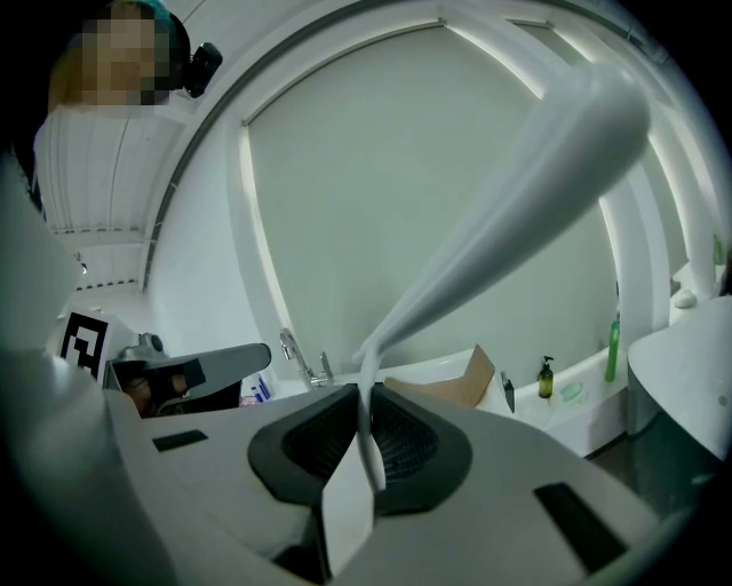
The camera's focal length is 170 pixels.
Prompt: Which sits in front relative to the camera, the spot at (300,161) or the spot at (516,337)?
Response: Should be the spot at (516,337).

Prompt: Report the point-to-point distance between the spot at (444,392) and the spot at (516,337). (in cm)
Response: Roughly 40.2 cm.

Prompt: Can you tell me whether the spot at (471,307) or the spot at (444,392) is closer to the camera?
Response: Should be the spot at (444,392).

